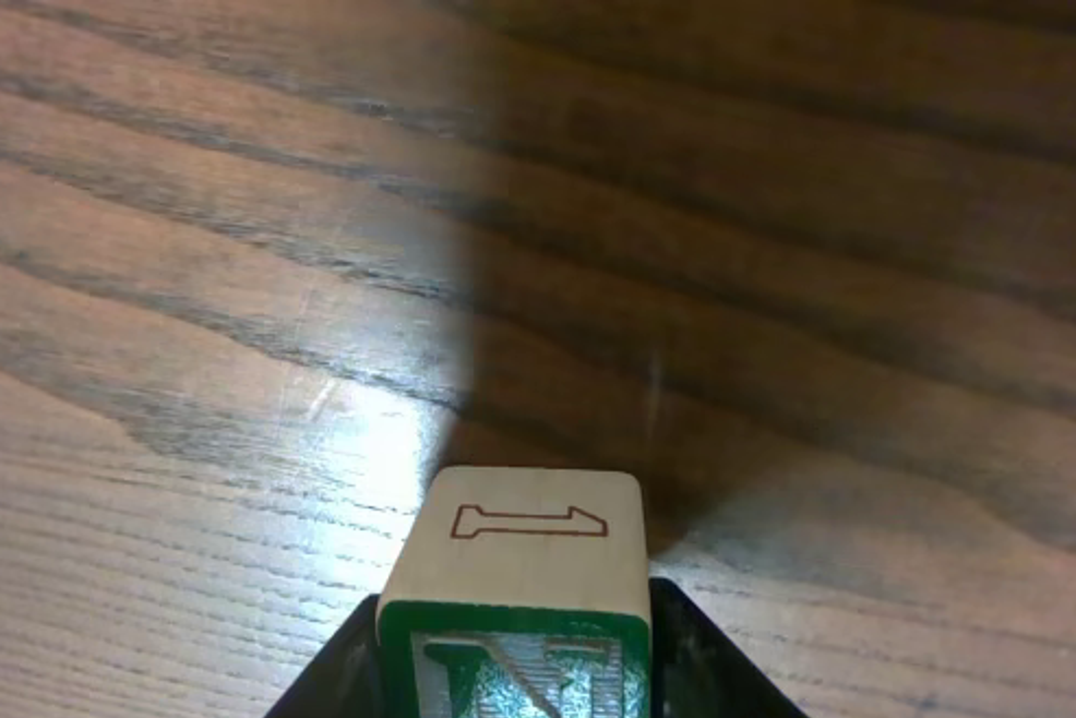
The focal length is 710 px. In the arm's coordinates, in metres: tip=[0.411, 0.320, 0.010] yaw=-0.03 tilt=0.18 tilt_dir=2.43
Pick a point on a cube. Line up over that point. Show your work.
Cube: pixel (516, 596)
Where the gripper would land: (499, 649)
Offset right in the picture ≈ 0.004 m
Offset up in the picture ≈ 0.016 m
Picture right, in the arm's axes = (cos(yaw), sin(yaw)) = (cos(-0.03), sin(-0.03)) = (1.000, -0.030)
Picture up, in the arm's axes = (-sin(yaw), cos(yaw)) = (0.030, 1.000)
Move = offset right × picture right + offset up × picture up = 0.004 × (1.000, -0.030) + 0.016 × (0.030, 1.000) = (0.004, 0.016) m
Target = tip + move = (0.411, 0.320) + (0.004, 0.016) = (0.415, 0.336) m
Length of the move = √(0.004² + 0.016²) = 0.016 m
Lined up to begin with (within 0.02 m)? 0.016 < 0.02, so yes
